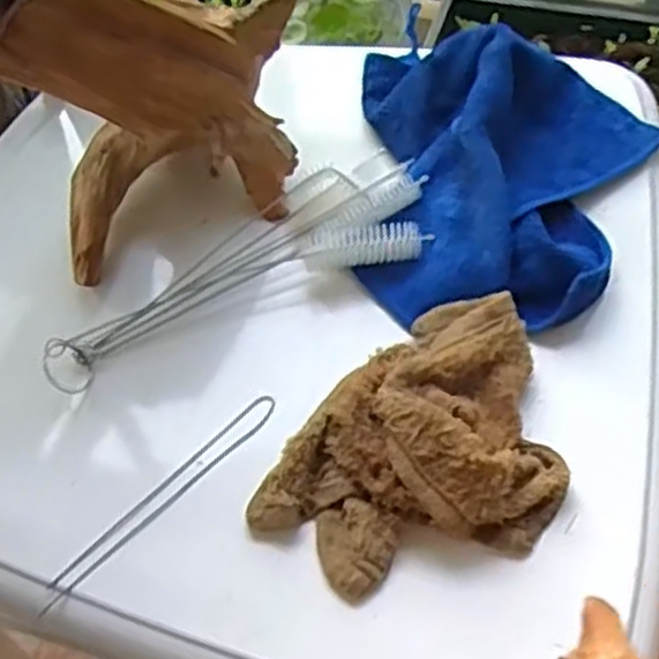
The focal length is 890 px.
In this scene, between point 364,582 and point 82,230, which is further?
point 82,230

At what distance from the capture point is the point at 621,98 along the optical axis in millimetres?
552

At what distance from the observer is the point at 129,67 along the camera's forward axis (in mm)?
413

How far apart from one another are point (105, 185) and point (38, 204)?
0.115 metres

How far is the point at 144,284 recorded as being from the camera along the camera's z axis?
49.7 cm

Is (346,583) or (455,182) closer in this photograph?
(346,583)

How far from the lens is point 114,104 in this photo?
16.85 inches

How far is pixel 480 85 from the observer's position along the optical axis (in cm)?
48.3

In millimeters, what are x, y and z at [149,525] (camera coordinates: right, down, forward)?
(-82, 89, 405)

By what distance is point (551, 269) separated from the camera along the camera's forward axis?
1.488ft

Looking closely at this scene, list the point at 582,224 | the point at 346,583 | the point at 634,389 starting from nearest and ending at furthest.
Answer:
1. the point at 346,583
2. the point at 634,389
3. the point at 582,224

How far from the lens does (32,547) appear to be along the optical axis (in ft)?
1.751

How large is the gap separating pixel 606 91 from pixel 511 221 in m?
0.152

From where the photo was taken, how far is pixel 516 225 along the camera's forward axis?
463mm

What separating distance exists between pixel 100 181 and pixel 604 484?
298mm

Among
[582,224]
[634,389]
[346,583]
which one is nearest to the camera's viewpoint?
[346,583]

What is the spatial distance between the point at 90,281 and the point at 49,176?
0.462ft

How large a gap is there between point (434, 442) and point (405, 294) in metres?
0.102

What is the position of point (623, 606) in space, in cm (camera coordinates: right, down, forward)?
(12.0, 11.3, 37.8)

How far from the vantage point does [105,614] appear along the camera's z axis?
1.276ft

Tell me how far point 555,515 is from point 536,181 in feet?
0.633

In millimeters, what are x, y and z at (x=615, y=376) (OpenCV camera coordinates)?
(139, 22, 441)

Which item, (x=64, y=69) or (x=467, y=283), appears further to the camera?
(x=467, y=283)
